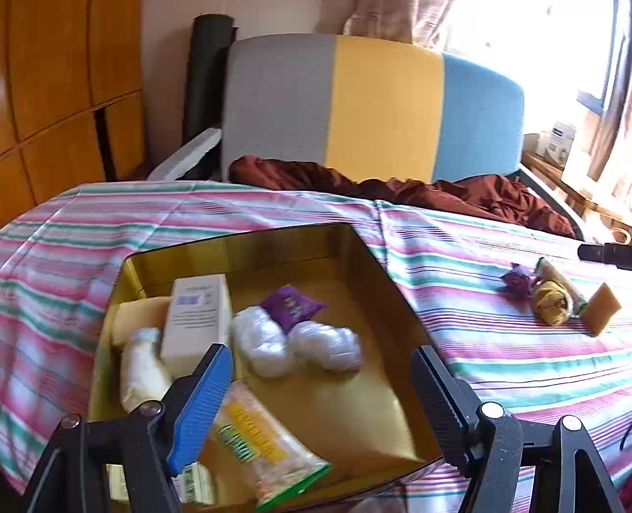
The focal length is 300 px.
**Question:** Find the real distance, not the image one, between the gold tray at (371, 258) and the snack bag at (264, 444). Measure in centimeters. No need to be exact. Answer in a sentence.
**Answer:** The distance from the gold tray at (371, 258) to the snack bag at (264, 444) is 21 centimetres.

**Question:** Find the real distance, not the image one, between the maroon cloth at (420, 190) and the purple packet at (293, 307). Measure in centimeters. No need to be exact. Answer in a sentence.
**Answer:** The distance from the maroon cloth at (420, 190) to the purple packet at (293, 307) is 38 centimetres.

**Question:** Find the real distance, not the image one, between the surface at (449, 133) and the white box at (198, 317). Measure in centimeters. No need to be exact. Answer in a sentence.
**Answer:** The distance from the surface at (449, 133) to the white box at (198, 317) is 100 centimetres.

**Question:** Find the real distance, not the image one, between the surface at (136, 330) and the surface at (426, 166). Measure in centimeters. No need to be exact. Answer in a sentence.
**Answer:** The distance from the surface at (136, 330) to the surface at (426, 166) is 100 centimetres.

**Question:** Find the real distance, not the image one, between the surface at (546, 99) and the surface at (500, 424). Measure in centimeters. No need to be exact. Answer in a sentence.
**Answer:** The distance from the surface at (546, 99) to the surface at (500, 424) is 169 centimetres.

**Question:** Find the real distance, not the image one, between the surface at (318, 492) and the surface at (218, 133). Measure in centimeters. No need to be exact. Answer in a sentence.
**Answer:** The distance from the surface at (318, 492) to the surface at (218, 133) is 104 centimetres.

